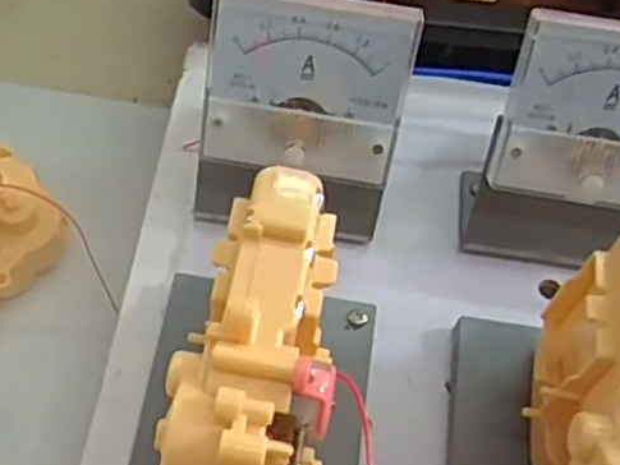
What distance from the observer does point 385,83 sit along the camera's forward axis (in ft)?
0.906

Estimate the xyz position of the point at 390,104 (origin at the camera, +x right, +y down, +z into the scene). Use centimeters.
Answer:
(2.5, -4.0, 27.8)

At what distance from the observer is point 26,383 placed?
338 mm

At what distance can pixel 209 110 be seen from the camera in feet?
0.913

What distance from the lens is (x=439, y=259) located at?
1.019 feet

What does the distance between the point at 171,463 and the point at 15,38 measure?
343 mm

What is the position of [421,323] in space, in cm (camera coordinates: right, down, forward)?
(3.8, 3.3, 29.5)

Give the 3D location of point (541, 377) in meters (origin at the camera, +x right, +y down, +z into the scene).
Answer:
(0.068, 0.044, 0.251)

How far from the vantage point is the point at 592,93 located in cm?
28.1

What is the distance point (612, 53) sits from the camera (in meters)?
0.275

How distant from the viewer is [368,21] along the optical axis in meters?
0.269

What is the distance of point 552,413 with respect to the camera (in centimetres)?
24.2

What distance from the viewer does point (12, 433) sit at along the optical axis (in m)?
0.324
